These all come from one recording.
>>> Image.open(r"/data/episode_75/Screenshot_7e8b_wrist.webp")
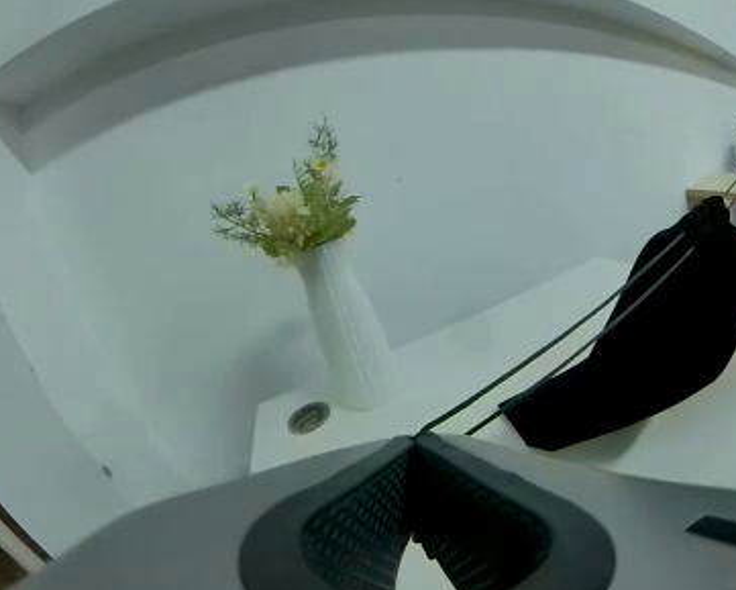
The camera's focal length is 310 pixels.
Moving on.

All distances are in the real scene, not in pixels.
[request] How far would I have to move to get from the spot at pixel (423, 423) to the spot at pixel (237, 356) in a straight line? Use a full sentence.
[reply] The straight-line distance between the spot at pixel (423, 423) and the spot at pixel (237, 356) is 0.461 metres.
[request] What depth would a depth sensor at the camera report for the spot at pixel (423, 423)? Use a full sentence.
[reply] In camera coordinates, the spot at pixel (423, 423) has a depth of 0.369 metres.
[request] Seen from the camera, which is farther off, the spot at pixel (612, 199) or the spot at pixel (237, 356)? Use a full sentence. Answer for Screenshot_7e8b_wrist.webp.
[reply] Between the spot at pixel (612, 199) and the spot at pixel (237, 356), the one lying at greater depth is the spot at pixel (612, 199).
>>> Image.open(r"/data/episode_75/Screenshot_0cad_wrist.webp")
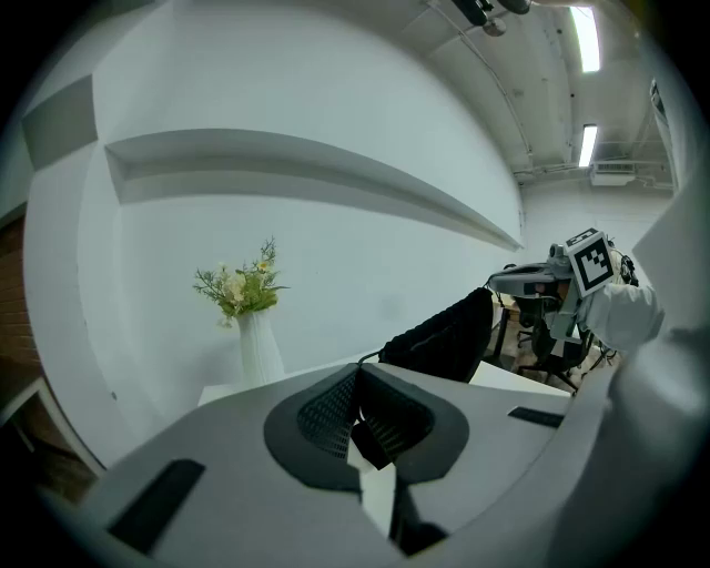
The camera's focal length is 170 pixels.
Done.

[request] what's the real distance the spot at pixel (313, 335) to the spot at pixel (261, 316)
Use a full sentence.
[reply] The straight-line distance between the spot at pixel (313, 335) and the spot at pixel (261, 316) is 0.399 metres.
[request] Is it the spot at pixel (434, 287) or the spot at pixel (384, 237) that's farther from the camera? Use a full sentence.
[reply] When the spot at pixel (434, 287) and the spot at pixel (384, 237) are compared by camera distance, the farther is the spot at pixel (434, 287).
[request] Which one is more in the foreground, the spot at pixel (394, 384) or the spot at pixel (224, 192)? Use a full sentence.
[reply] From the camera's viewpoint, the closer of the spot at pixel (394, 384) and the spot at pixel (224, 192) is the spot at pixel (394, 384).
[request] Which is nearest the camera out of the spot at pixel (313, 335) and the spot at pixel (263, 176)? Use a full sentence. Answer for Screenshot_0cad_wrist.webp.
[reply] The nearer to the camera, of the spot at pixel (313, 335) and the spot at pixel (263, 176), is the spot at pixel (263, 176).
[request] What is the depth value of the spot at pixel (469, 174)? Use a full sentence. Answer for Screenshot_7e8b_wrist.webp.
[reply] The z-distance from the camera to the spot at pixel (469, 174) is 0.692 metres.
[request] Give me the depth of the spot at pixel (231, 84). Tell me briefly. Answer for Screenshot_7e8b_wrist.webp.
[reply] The spot at pixel (231, 84) sits 0.517 metres from the camera.
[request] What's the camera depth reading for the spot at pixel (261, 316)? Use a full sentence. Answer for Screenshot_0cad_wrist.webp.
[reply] Seen from the camera, the spot at pixel (261, 316) lies at a depth of 0.298 metres.
